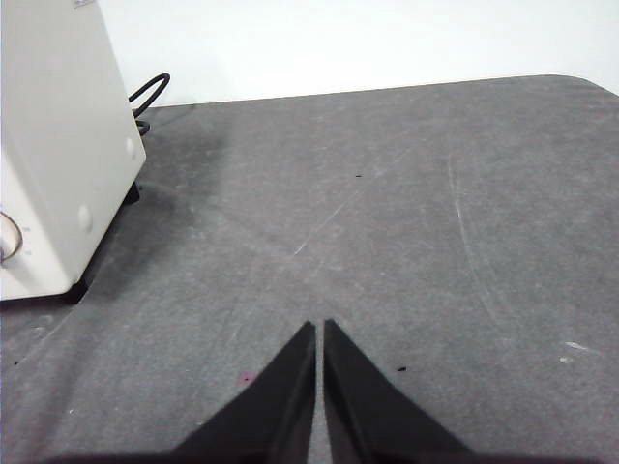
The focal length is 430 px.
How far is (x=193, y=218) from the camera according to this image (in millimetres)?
402

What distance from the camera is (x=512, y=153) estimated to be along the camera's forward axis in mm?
472

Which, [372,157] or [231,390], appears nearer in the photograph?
[231,390]

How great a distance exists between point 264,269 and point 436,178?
8.16 inches

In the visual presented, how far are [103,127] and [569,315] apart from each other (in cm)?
36.9

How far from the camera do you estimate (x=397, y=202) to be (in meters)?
0.404

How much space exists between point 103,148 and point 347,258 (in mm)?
215

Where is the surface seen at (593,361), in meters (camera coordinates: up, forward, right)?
(-0.074, 0.247, 0.156)

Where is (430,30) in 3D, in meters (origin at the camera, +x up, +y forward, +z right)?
(0.295, 0.645, 0.167)

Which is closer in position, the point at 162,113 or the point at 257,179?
the point at 257,179

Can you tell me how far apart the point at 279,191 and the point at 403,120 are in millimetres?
231

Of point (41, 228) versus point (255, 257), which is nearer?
point (41, 228)

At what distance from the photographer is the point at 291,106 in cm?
64.7

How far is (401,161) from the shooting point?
18.65 inches

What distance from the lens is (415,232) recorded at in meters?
0.362

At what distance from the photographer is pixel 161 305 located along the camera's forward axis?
307 millimetres

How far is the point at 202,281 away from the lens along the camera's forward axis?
326 millimetres

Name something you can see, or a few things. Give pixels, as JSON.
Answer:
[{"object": "black cable", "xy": [154, 96]}]
